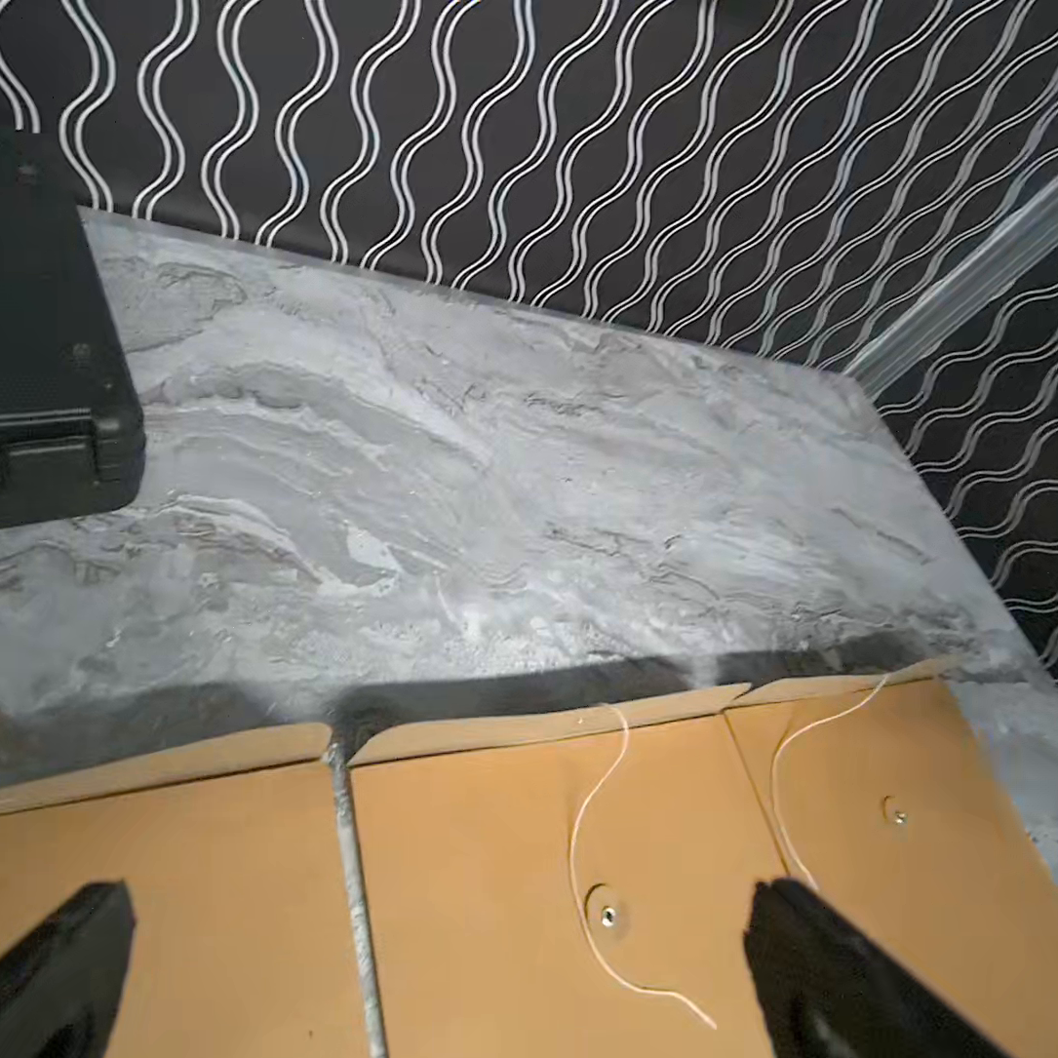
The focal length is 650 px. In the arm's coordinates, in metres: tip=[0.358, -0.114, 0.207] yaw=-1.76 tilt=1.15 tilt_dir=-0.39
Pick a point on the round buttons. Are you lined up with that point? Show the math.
Round buttons: pixel (609, 919)
Going straight down, the gripper lands at: (235, 1015)
Gap right in the image ≈ 0.167 m
Gap up in the image ≈ 0.040 m
Image right, in the arm's axes = (cos(yaw), sin(yaw)) = (cos(-1.76), sin(-1.76)) = (-0.188, -0.982)
Image up, in the arm's axes = (-sin(yaw), cos(yaw)) = (0.982, -0.188)
Move = gap right × image right + gap up × image up = 0.167 × (-0.188, -0.982) + 0.040 × (0.982, -0.188) = (0.008, -0.172) m
Goal = tip + move = (0.358, -0.114) + (0.008, -0.172) = (0.366, -0.286) m
Length of the move = √(0.008² + (-0.172)²) = 0.172 m
Lined up (within 0.02 m)? 0.172 ≥ 0.02, so no
